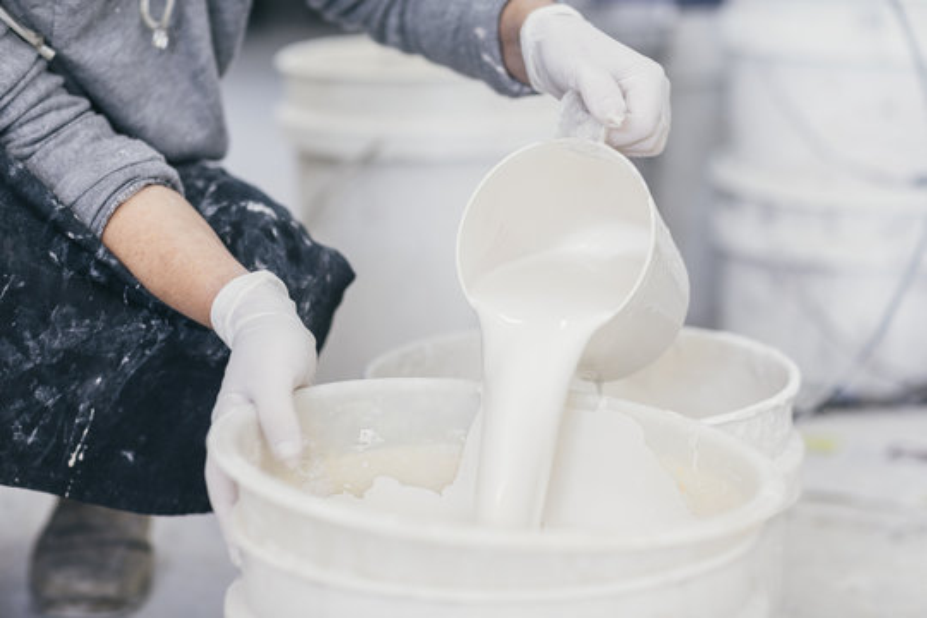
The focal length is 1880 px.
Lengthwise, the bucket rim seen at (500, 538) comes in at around 28 cm.
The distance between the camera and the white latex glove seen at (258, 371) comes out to 109 cm.
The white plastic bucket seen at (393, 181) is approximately 28 cm in width.
